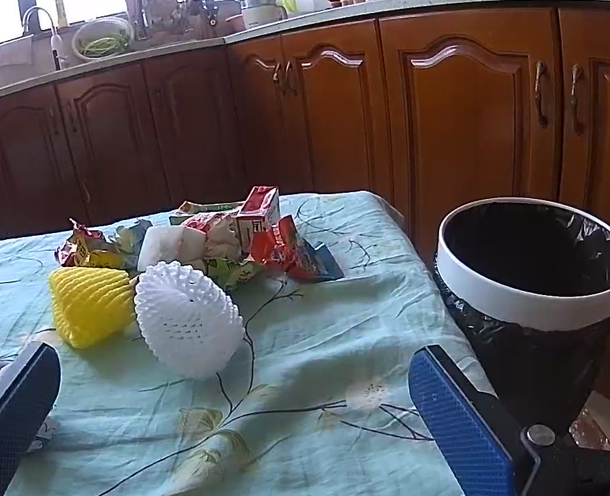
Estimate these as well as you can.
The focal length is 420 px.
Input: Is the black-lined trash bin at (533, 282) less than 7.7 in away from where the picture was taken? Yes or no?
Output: No.
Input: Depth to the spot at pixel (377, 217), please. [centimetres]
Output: About 49.4 cm from the camera.
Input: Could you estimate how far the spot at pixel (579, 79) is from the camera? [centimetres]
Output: About 54.8 cm from the camera.
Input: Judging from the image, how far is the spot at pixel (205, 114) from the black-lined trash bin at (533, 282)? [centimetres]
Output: It comes to 149.4 cm.
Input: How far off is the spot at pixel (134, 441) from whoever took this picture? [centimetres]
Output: It's about 22.8 cm away.
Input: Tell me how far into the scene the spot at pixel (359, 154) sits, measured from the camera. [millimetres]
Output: Somewhere near 1137 mm.
